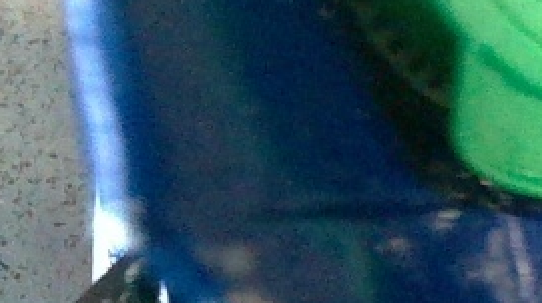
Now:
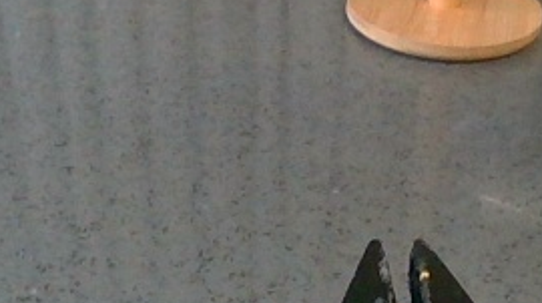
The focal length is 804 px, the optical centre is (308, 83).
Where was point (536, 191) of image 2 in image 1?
hidden
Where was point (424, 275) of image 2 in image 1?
on the gripper
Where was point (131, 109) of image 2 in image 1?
out of view
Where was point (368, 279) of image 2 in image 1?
on the gripper
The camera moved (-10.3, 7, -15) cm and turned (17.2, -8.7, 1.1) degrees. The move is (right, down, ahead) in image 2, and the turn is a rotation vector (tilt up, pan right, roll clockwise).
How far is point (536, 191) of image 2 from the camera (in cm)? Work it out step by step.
Same point in image 1: hidden, so can't triangulate
Depth by eye ≈ 37.1 cm
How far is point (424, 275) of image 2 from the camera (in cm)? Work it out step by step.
Same point in image 1: it moves with the camera, so can't triangulate
Depth by eye ≈ 8.9 cm
